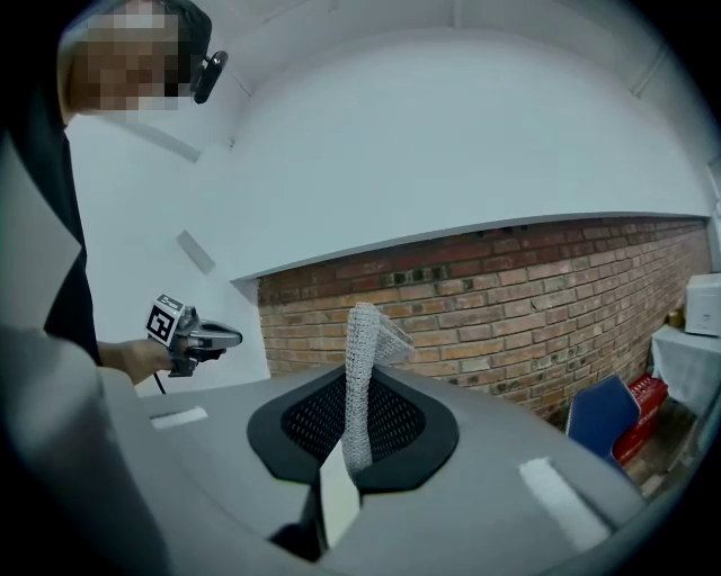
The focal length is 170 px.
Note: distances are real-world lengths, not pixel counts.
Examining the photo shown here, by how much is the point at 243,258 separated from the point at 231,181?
1.712 feet

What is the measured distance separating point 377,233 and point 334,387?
46.0cm

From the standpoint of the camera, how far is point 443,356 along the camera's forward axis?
21.71 inches

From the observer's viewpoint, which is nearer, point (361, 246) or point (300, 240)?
point (361, 246)

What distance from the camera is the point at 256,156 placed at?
687 mm

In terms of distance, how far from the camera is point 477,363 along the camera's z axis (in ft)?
1.68

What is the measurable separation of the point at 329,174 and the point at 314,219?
17.7 centimetres

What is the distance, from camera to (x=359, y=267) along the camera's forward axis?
2.171ft

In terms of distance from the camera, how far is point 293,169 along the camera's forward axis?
59.8 centimetres

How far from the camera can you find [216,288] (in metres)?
0.64

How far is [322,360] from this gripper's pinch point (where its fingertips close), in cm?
67.9

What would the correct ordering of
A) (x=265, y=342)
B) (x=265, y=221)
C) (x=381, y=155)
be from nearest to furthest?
(x=381, y=155) → (x=265, y=221) → (x=265, y=342)

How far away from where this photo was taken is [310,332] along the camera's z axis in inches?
28.47

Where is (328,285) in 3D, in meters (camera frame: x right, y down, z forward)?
(-0.137, 0.010, 0.702)

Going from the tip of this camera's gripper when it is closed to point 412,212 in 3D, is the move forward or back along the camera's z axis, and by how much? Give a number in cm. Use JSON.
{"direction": "forward", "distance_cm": 35.3}

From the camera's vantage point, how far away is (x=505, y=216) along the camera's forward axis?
1.240 feet

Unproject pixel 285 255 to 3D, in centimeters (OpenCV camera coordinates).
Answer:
(-27.9, -9.9, 59.2)

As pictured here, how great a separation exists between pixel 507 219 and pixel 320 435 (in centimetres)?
60.2

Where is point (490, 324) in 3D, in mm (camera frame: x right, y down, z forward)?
(458, 148, 506)

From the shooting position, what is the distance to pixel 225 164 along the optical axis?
2.386 feet

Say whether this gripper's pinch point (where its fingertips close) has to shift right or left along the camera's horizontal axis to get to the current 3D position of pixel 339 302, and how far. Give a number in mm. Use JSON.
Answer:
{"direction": "left", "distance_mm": 80}

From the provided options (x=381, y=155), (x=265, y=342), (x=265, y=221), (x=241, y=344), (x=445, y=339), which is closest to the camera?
(x=381, y=155)

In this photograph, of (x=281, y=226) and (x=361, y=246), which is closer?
(x=361, y=246)

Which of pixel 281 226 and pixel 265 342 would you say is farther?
pixel 265 342

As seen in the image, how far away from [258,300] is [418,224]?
2.805 ft

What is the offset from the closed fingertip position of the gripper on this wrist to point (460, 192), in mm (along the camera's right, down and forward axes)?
(295, -315, 311)

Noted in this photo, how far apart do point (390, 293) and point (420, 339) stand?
0.20 meters
